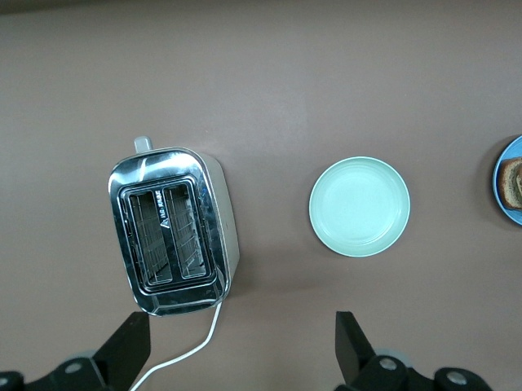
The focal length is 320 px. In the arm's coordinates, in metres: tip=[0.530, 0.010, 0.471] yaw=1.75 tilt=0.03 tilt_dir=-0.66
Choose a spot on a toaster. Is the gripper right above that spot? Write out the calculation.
Toaster: pixel (173, 213)
Where the gripper would land: (264, 203)
Gap right in the image ≈ -0.132 m
Gap up in the image ≈ 0.009 m (measured in the arm's xy plane; from this camera angle, the point appears below the landing spot)
Image right, in the arm's axes = (cos(yaw), sin(yaw)) = (cos(1.75), sin(1.75)) = (-0.178, 0.984)
Image up, in the arm's axes = (-sin(yaw), cos(yaw)) = (-0.984, -0.178)
Move = gap right · image right + gap up · image up = -0.132 · (-0.178, 0.984) + 0.009 · (-0.984, -0.178) = (0.015, -0.131) m
Goal = tip + move = (0.530, 0.010) + (0.015, -0.131) = (0.545, -0.121) m
Length of the move = √(0.015² + (-0.131)²) = 0.132 m
Lined up (within 0.02 m)? 0.132 ≥ 0.02, so no
